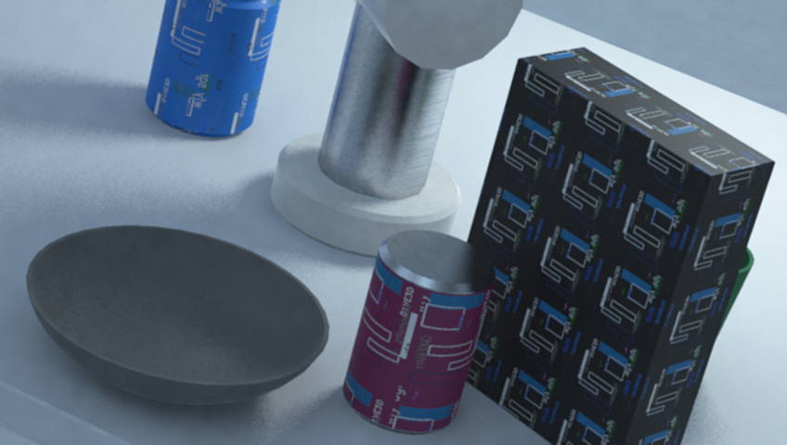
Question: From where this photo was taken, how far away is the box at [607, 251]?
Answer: around 1.54m

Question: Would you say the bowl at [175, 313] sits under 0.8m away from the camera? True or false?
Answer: false

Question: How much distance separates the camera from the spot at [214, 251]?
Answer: around 1.64m

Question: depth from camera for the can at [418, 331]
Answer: around 1.53m

